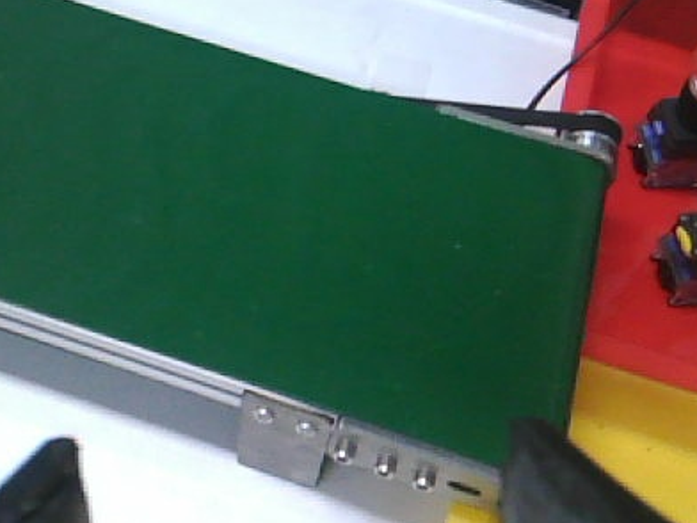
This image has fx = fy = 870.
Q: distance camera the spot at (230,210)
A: 13.2 inches.
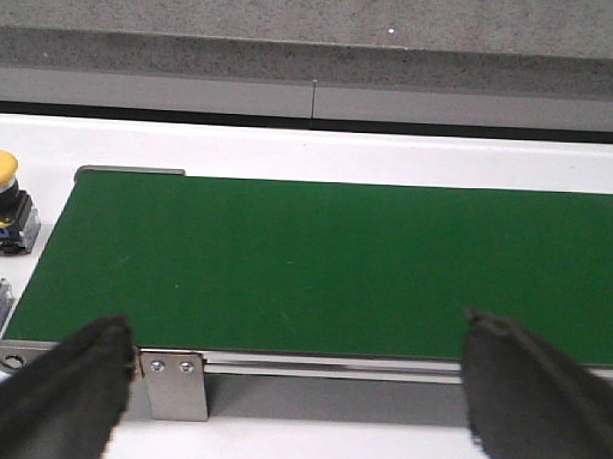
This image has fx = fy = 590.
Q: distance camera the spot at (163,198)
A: 16.1 inches.
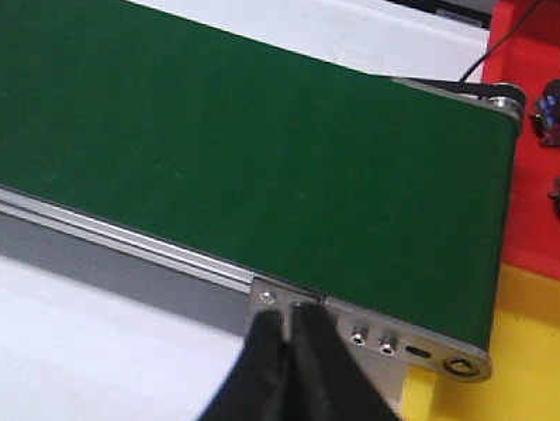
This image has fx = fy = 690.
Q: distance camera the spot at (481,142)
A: 15.0 inches.
